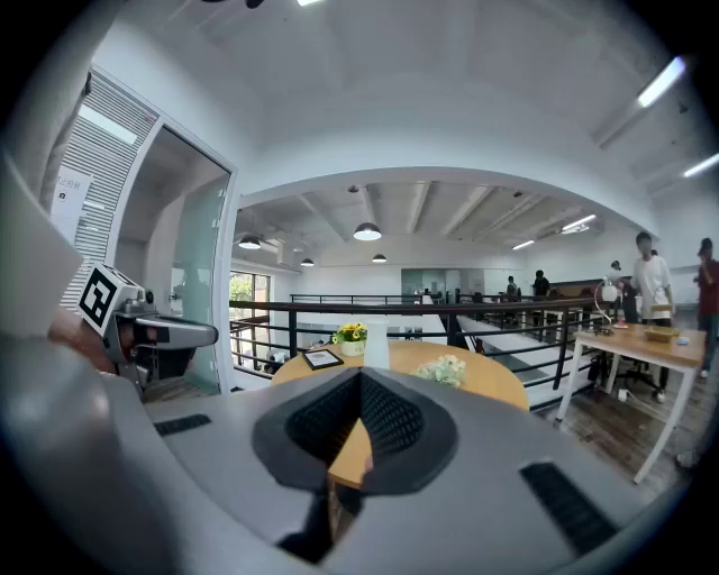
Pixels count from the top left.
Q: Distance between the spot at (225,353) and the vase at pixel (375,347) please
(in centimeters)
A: roughly 157.3 cm
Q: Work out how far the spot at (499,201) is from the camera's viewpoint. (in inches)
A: 122.8 in.
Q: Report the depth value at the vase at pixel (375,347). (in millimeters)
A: Around 487 mm.
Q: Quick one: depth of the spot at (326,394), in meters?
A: I'd say 0.070 m.
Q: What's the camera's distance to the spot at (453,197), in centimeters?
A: 353.5 cm, roughly.
